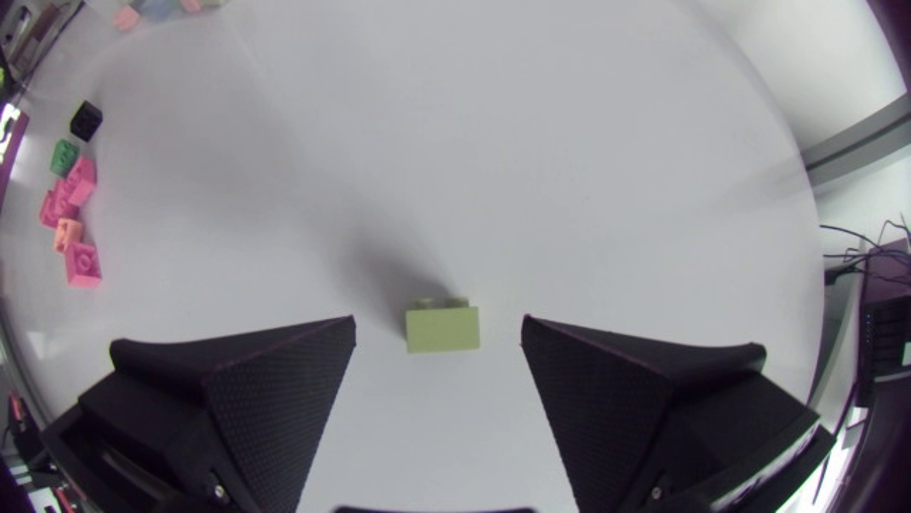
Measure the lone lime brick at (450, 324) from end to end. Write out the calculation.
True span ≈ 3.1 cm
Endpoints: (406, 327), (478, 323)
Span in pixels = √((478 − 406)² + (327 − 323)²) = 72 px
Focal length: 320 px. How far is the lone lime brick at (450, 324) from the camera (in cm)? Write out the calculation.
Depth = focal length × true span ÷ span in pixels = 320 × 3.1 ÷ 72 = 13.8 cm
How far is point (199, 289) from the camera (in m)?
0.155
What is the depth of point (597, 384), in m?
0.062
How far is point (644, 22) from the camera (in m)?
0.223
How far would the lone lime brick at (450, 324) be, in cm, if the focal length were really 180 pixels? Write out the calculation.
Depth = focal length × true span ÷ span in pixels = 180 × 3.1 ÷ 72 = 7.8 cm
